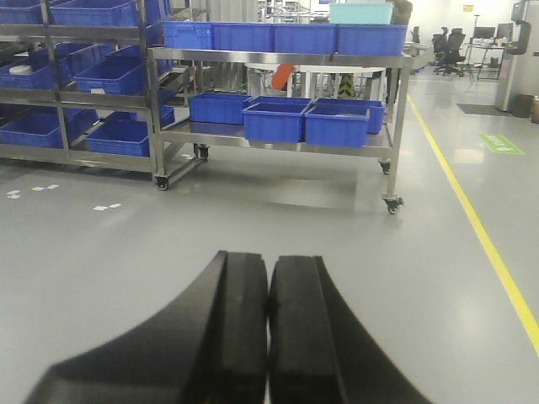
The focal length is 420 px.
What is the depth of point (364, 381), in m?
0.07
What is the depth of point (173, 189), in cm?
268.4
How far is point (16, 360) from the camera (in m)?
1.35
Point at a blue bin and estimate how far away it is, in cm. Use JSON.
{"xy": [208, 107], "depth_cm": 272.9}
